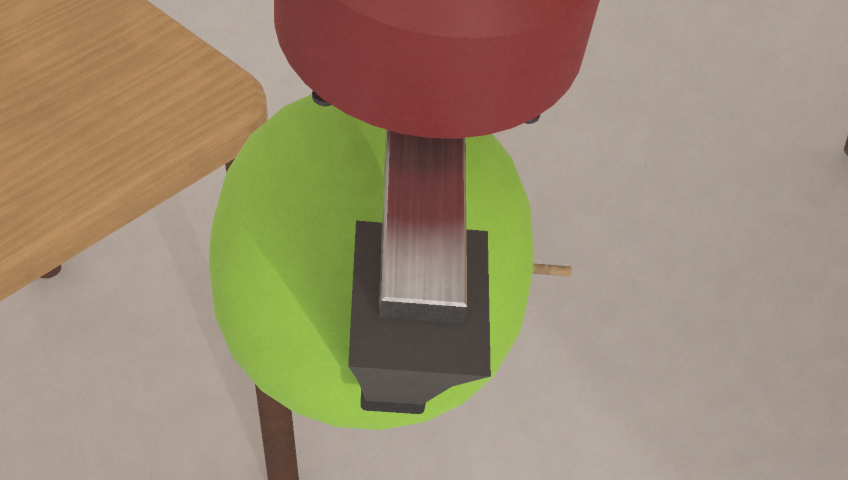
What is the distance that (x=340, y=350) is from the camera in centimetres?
29.7

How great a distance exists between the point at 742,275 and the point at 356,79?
4.142 ft

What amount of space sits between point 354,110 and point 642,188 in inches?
52.05

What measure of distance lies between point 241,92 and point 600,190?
26.70 inches

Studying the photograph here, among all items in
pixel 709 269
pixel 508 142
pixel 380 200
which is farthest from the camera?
pixel 508 142

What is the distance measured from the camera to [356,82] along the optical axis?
24.8 centimetres

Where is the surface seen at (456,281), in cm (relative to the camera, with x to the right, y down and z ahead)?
(0.6, 0.7, 24.1)

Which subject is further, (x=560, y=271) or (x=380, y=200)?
(x=560, y=271)

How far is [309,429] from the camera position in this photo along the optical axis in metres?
1.321

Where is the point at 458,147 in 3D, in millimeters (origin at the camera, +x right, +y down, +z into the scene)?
(6, -17, 260)

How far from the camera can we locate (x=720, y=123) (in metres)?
1.626

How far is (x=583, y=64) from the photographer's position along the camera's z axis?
1.701 meters

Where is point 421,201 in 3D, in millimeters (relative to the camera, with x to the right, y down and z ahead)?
(0, -7, 251)

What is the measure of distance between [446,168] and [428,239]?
0.056ft

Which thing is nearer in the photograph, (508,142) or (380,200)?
(380,200)

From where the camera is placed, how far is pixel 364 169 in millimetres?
297

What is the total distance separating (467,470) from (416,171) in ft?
3.475

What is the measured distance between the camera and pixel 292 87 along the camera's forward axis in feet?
5.475

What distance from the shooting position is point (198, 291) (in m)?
1.442

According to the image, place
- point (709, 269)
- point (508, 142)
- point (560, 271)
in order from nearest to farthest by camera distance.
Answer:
point (560, 271), point (709, 269), point (508, 142)

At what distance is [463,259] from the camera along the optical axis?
0.801 ft

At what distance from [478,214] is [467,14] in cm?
7.5

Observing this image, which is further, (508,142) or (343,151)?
(508,142)
